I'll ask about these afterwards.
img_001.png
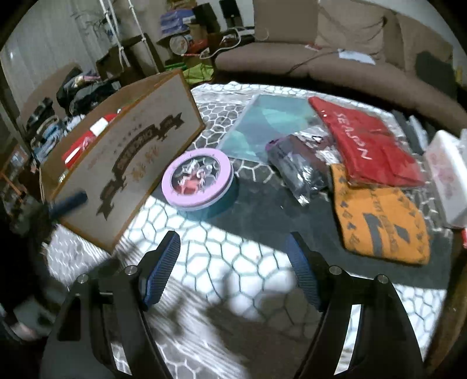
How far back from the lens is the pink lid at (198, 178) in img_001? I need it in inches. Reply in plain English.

The camera is 9.9 inches from the pink lid at (198, 178) in img_001.

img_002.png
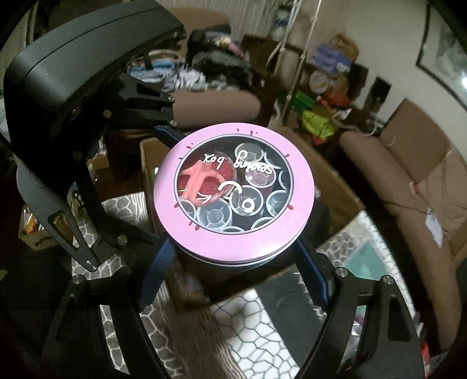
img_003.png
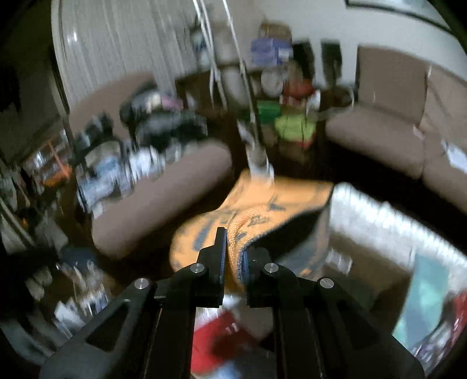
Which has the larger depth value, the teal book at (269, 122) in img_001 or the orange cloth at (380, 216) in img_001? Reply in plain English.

The teal book is farther.

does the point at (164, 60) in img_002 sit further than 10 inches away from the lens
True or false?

true

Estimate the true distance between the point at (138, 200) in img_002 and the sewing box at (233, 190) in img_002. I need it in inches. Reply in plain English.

I get 13.0 inches.

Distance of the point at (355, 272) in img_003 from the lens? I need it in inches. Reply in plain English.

Approximately 8.5 inches.

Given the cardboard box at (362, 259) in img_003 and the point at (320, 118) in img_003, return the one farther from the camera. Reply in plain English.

The point at (320, 118) in img_003 sits farther back.

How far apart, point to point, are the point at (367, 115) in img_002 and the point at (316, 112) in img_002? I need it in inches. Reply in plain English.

About 18.9 inches.

